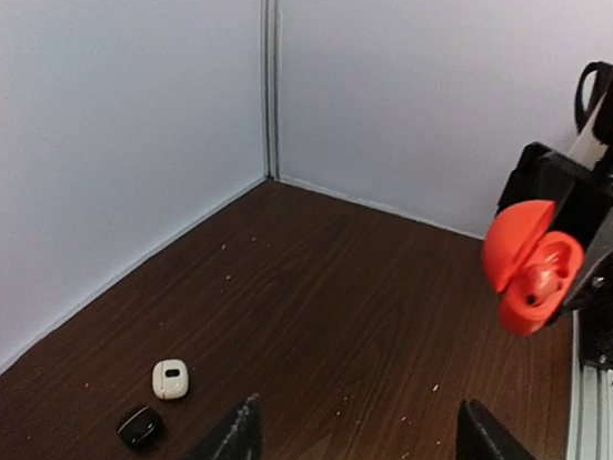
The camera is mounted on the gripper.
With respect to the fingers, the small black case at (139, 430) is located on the left.
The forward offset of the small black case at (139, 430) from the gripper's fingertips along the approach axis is 135 mm.
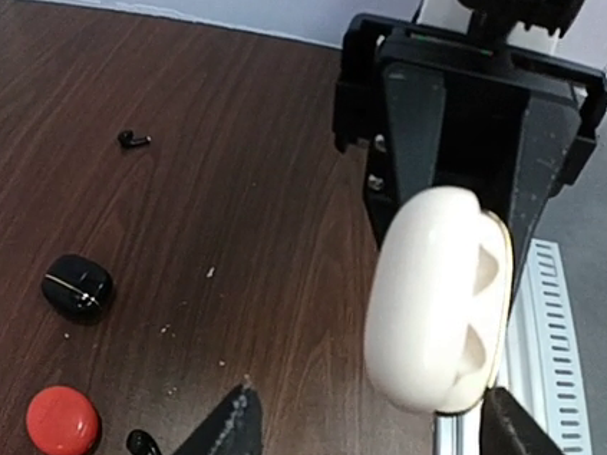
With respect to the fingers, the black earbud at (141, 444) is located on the left.
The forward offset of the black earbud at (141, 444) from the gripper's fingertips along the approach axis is 87 mm.
